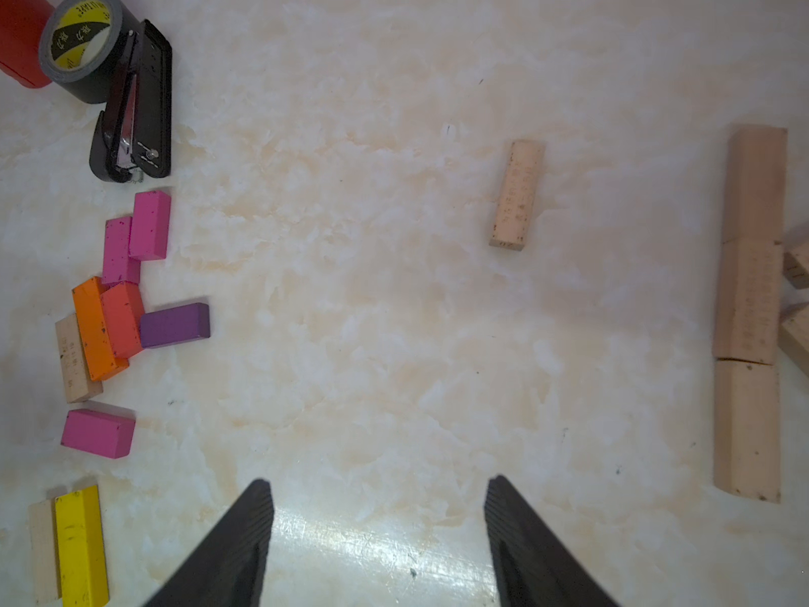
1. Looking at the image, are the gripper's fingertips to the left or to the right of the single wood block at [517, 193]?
left
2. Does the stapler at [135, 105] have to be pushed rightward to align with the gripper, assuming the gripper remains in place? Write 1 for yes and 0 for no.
1
